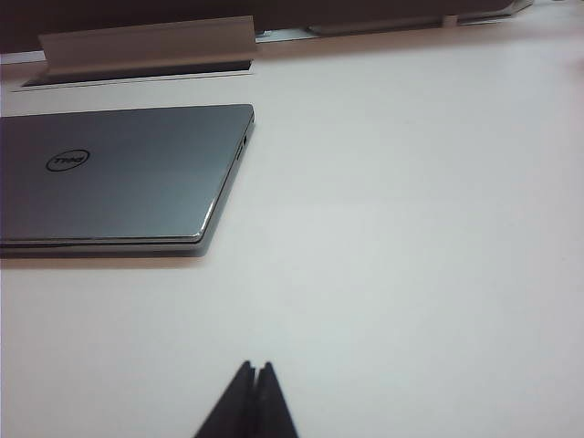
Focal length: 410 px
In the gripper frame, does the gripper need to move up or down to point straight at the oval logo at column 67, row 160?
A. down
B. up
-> A.
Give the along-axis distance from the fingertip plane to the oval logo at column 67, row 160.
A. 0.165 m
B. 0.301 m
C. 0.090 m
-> B.
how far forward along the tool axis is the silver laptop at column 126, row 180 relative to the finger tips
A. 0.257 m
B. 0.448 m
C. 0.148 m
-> A.
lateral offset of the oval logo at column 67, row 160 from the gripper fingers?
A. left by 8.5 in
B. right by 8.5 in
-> A.
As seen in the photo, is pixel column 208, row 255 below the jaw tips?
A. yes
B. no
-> B.
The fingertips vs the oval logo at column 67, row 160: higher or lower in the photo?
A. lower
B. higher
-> A.
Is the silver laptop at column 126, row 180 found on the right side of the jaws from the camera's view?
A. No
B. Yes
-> A.
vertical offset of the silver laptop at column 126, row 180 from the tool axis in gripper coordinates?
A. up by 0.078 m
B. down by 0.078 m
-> B.
